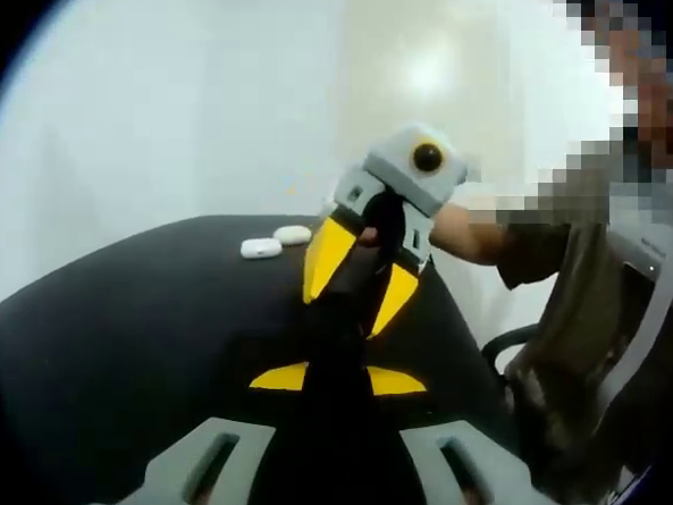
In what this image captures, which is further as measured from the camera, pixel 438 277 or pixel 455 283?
pixel 455 283

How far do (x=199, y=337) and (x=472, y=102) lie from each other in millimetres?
848

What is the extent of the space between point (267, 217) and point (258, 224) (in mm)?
118

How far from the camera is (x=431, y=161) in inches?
6.71

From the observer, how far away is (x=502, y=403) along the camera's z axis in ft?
0.31

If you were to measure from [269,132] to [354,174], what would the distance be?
2.060 feet

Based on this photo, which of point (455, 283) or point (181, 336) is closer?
point (181, 336)

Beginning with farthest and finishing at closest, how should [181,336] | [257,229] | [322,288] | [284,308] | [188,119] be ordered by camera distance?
[188,119], [257,229], [284,308], [181,336], [322,288]

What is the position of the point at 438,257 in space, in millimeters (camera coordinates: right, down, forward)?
(322, 14, 712)

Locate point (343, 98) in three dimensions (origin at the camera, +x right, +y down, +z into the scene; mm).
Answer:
(19, -466, 619)

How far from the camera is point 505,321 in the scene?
739 mm

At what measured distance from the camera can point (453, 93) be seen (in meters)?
0.56

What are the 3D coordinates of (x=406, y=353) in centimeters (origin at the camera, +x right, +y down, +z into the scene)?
(4.7, 6.8, 14.7)

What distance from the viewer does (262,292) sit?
228 mm

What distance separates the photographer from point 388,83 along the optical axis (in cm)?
58.3

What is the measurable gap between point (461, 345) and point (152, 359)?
22.2cm

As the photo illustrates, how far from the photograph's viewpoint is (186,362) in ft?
0.40

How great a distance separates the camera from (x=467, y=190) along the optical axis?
2.129 ft

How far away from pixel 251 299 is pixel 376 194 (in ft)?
0.48

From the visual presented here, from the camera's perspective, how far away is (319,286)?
12.3 centimetres

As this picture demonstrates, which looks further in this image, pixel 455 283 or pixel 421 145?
pixel 455 283

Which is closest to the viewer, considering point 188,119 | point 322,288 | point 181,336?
point 322,288

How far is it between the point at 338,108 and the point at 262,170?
309 millimetres
